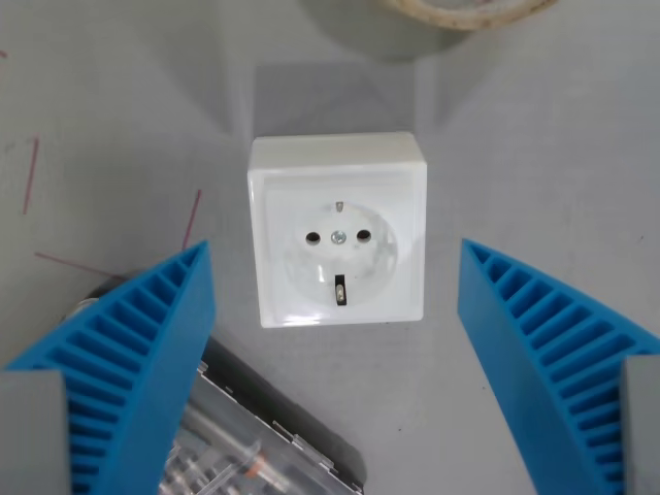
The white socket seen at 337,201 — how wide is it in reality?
5.9 centimetres

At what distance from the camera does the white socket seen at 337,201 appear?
21.0 centimetres

